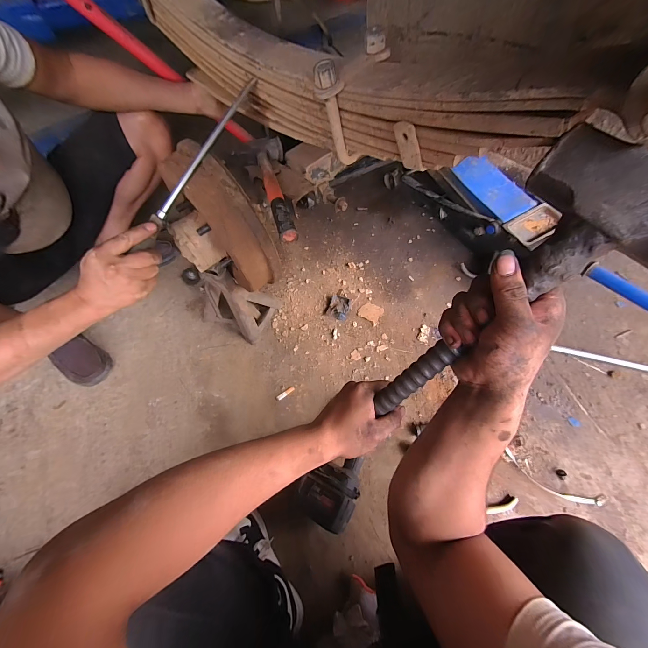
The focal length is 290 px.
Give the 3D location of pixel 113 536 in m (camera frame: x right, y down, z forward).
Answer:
(-0.153, 0.154, 0.207)

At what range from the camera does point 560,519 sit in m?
0.317

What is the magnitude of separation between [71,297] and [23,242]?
1.155 ft

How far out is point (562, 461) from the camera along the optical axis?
0.652m

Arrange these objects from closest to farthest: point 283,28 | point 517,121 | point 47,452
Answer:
1. point 517,121
2. point 283,28
3. point 47,452

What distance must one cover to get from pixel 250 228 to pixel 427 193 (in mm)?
701

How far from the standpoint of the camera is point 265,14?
60.8 cm

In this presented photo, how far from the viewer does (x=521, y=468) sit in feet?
2.132

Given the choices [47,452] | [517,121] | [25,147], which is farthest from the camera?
[47,452]

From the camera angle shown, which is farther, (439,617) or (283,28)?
(283,28)

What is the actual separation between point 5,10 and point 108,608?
4.046ft

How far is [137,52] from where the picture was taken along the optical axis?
611 mm

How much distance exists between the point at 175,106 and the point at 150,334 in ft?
1.951

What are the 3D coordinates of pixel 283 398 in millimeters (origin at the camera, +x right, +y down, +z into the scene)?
(-108, 198, 756)

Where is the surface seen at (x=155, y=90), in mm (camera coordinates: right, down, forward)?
(-386, -536, 656)

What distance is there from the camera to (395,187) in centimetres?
104.3

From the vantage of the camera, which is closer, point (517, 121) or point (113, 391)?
point (517, 121)

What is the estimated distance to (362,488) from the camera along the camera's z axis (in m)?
0.662

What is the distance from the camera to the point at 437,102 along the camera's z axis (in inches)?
9.80

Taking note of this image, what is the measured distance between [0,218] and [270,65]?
0.410m

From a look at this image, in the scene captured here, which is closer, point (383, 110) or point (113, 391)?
point (383, 110)

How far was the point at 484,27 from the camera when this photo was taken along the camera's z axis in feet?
0.993

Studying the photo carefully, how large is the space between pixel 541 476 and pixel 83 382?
1.147 meters
